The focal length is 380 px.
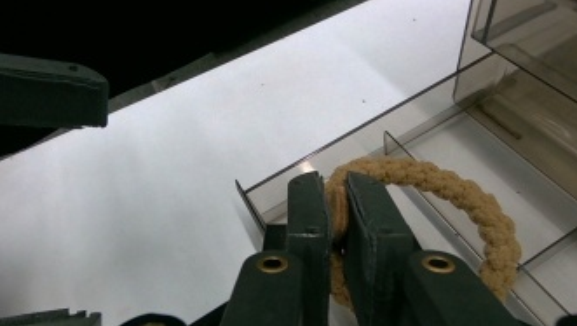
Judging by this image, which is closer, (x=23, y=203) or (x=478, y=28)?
(x=478, y=28)

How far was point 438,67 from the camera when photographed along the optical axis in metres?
0.207

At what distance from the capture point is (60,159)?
22.3cm

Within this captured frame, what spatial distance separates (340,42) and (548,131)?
0.130 m

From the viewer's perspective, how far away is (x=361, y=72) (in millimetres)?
216

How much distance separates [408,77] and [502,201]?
86 mm

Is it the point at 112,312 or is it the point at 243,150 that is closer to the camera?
the point at 112,312

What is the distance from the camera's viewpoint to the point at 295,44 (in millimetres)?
245

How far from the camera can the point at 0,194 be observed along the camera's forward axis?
0.215 metres

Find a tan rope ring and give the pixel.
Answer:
[455, 203]

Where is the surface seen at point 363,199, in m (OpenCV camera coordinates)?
(0.016, 0.008, 0.079)

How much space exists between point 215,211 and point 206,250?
1.9 cm

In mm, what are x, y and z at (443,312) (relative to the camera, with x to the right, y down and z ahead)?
(22, 21, 52)

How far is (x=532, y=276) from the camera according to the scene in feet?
0.432

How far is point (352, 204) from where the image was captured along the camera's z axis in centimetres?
8.2

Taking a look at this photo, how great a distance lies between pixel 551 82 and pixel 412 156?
0.060m

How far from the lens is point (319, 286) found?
0.070m

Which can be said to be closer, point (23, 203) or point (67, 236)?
point (67, 236)
